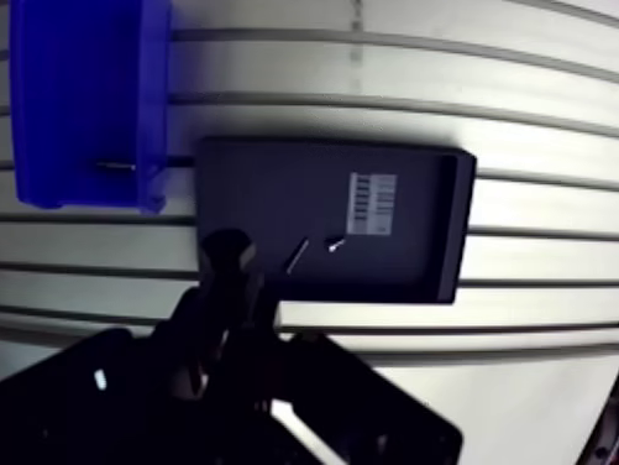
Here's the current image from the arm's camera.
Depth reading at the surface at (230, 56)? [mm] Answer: 339 mm
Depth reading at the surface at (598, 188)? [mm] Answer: 382 mm
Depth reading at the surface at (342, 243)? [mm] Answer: 382 mm
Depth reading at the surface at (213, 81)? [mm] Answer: 345 mm
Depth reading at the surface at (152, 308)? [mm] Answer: 410 mm
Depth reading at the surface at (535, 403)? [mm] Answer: 446 mm
